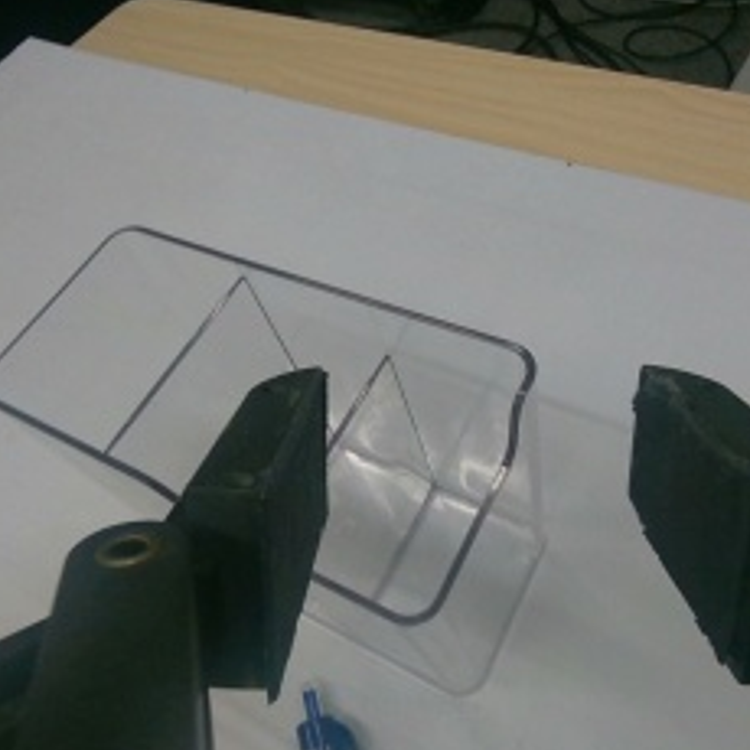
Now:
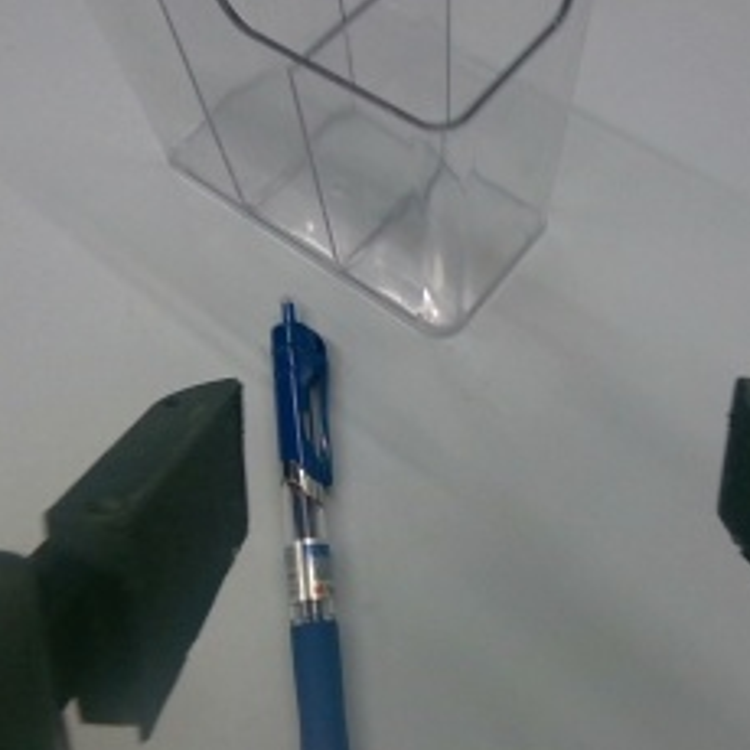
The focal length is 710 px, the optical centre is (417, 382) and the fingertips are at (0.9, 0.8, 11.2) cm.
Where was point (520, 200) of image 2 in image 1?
[513, 518]
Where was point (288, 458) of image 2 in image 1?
out of view
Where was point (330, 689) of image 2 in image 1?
out of view
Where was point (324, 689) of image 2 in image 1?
out of view
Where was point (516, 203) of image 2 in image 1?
[511, 523]
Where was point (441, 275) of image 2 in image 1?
[455, 632]
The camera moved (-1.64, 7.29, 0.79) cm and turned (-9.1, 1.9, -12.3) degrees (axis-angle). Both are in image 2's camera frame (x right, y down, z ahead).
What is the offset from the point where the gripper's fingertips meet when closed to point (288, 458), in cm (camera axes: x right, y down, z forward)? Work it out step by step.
In image 1: out of view, so can't triangulate
Depth by eye ≈ 19.3 cm
Right of the camera = (x − centre x) × depth ÷ focal length = (288 − 417) × 19.3 ÷ 710 = -3.5 cm
Down from the camera = (y − centre y) × depth ÷ focal length = (458 − 382) × 19.3 ÷ 710 = 2.1 cm
Offset = (right, down, depth) − fingertips = (-3.5, 2.1, 19.3) − (0.9, 0.8, 11.2) = (-4.4, 1.3, 8.1) cm
Between the fingers? no
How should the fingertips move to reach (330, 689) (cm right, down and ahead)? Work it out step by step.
In image 1: out of view, so can't triangulate
Depth by eye ≈ 16.5 cm
Right of the camera = (x − centre x) × depth ÷ focal length = (330 − 417) × 16.5 ÷ 710 = -2.0 cm
Down from the camera = (y − centre y) × depth ÷ focal length = (689 − 382) × 16.5 ÷ 710 = 7.1 cm
Offset = (right, down, depth) − fingertips = (-2.0, 7.1, 16.5) − (0.9, 0.8, 11.2) = (-2.9, 6.3, 5.3) cm
Between the fingers? no
